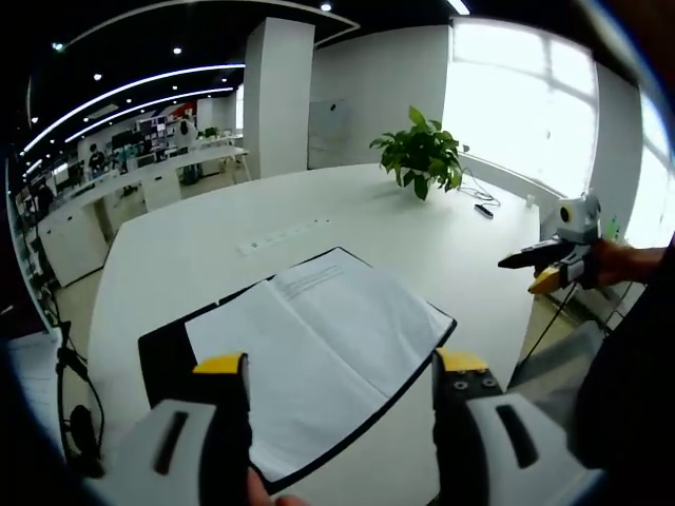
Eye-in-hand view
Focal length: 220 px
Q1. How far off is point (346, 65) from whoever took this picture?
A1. about 2.437 meters

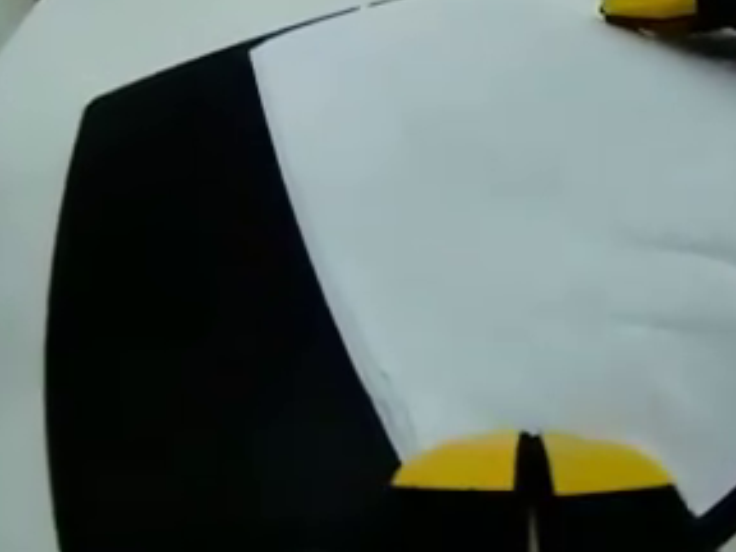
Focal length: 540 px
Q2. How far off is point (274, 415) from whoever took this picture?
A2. about 0.146 meters

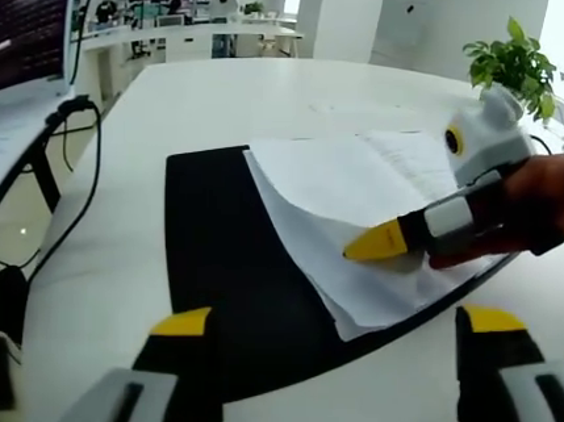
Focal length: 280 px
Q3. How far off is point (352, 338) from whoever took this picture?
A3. about 0.190 meters

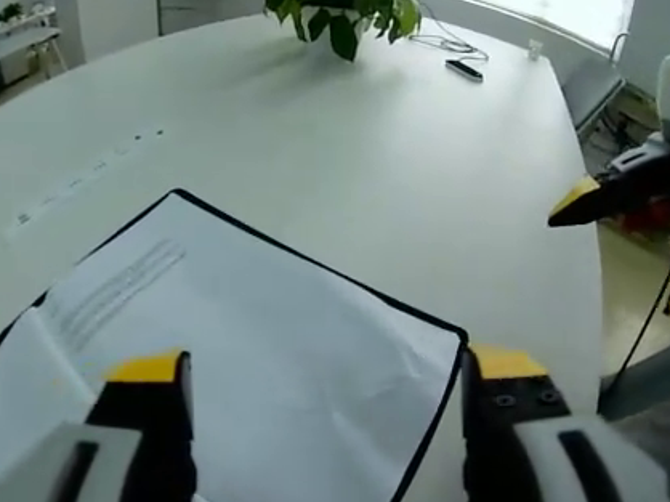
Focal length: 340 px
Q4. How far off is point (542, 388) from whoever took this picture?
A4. about 0.075 meters

